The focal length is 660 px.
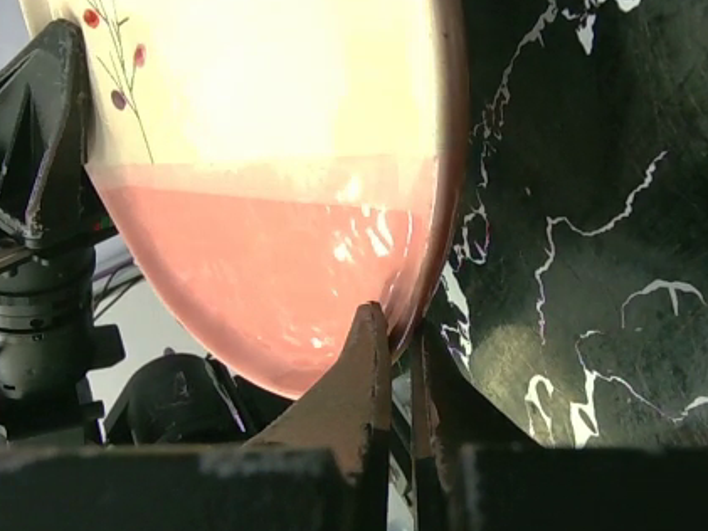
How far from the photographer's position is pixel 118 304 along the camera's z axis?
764 millimetres

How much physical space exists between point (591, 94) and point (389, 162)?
0.043m

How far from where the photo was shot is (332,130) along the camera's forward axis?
153mm

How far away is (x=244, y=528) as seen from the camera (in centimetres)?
4.0

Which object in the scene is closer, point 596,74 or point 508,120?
point 596,74

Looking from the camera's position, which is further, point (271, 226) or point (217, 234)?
point (217, 234)

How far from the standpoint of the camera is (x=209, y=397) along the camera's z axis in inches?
16.53

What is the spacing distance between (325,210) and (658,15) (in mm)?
98

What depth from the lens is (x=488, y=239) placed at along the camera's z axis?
6.80 inches

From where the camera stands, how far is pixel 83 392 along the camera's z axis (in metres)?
0.382

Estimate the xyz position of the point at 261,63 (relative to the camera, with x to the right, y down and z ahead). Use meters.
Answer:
(-0.023, -0.051, 0.167)

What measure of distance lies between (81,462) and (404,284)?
0.337 feet

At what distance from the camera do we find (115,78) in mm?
230

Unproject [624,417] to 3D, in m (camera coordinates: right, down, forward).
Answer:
(0.063, 0.035, 0.150)

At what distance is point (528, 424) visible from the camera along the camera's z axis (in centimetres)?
8.0

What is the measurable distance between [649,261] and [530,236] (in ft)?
0.126

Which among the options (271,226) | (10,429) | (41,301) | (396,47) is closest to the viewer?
(396,47)

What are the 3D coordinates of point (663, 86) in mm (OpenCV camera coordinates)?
(46, -27, 93)

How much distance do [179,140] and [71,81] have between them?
0.052 m

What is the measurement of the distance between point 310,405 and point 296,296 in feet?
0.361

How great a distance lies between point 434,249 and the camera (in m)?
0.120

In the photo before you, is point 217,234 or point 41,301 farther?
point 41,301

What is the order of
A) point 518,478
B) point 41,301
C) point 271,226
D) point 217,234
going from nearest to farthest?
point 518,478, point 271,226, point 217,234, point 41,301
